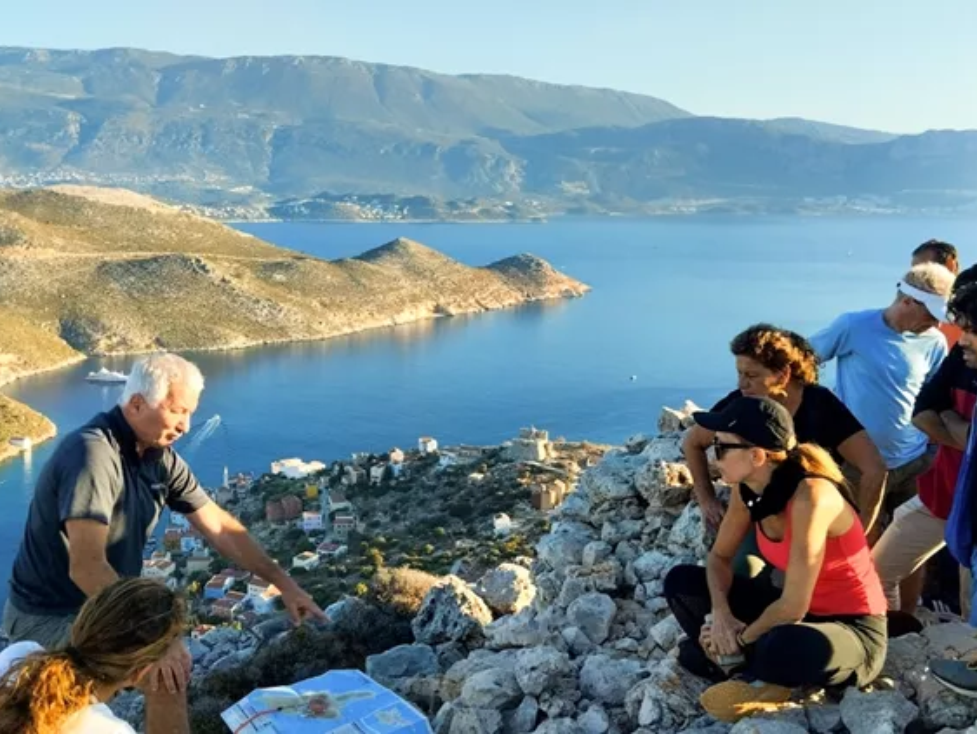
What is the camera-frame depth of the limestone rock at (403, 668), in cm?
487.5
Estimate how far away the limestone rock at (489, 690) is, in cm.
383.7
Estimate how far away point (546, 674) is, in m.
3.853
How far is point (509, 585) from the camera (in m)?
5.578
